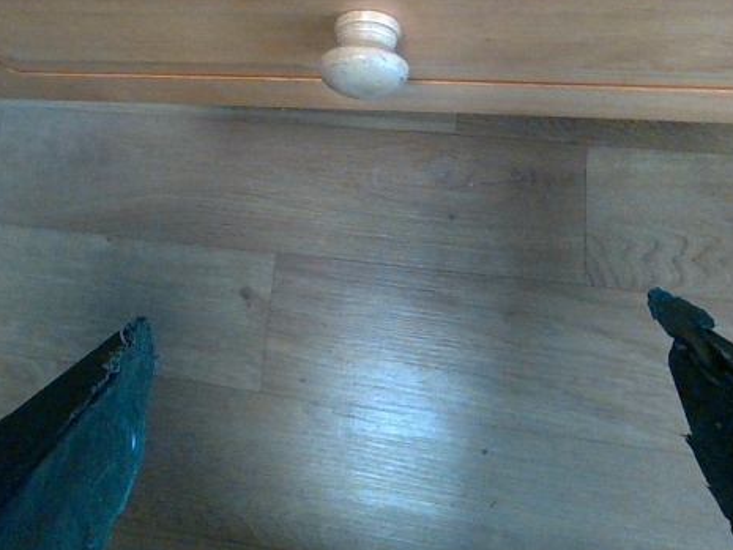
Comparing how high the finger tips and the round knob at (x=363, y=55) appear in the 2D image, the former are lower.
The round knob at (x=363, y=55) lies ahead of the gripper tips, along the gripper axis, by 3.3 inches.
